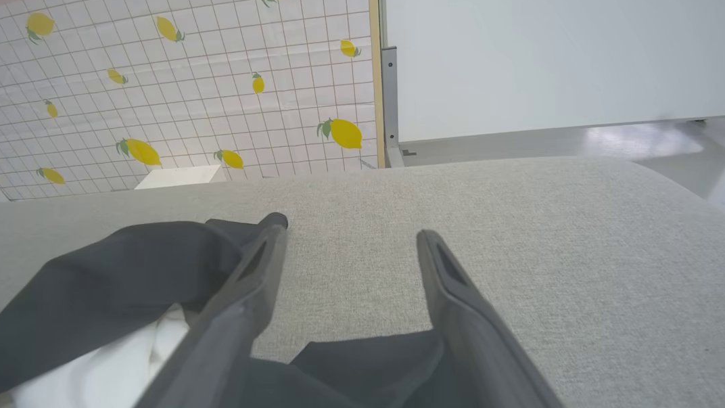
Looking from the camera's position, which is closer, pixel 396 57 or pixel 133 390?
pixel 133 390

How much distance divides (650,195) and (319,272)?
1.095 feet

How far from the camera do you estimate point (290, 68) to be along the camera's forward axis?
29.74 inches

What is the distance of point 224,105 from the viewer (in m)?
0.806

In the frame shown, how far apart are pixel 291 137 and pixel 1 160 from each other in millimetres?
893

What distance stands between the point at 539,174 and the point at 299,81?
58.1cm

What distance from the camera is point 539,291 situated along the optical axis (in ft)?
0.805

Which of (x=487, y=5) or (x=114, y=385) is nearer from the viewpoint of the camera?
(x=114, y=385)

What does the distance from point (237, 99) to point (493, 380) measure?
85.7cm

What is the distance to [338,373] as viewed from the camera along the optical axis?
0.638 feet

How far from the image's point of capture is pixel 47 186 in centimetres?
93.7

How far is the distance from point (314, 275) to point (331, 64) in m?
0.617

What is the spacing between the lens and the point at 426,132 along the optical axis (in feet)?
3.391

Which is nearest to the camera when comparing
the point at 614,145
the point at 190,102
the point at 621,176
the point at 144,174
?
the point at 621,176

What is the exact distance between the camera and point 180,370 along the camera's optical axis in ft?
0.192

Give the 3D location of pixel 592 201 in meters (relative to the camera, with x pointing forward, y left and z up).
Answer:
(0.333, -0.221, 0.002)

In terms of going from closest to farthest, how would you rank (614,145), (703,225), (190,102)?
1. (703,225)
2. (190,102)
3. (614,145)

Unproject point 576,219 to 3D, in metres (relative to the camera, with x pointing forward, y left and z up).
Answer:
(0.310, -0.192, -0.014)

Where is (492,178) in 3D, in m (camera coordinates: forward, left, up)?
(0.373, -0.141, 0.027)

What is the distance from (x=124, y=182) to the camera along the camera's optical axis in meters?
0.924

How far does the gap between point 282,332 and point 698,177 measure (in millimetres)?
1170

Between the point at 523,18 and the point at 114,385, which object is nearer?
the point at 114,385

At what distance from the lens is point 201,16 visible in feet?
2.263
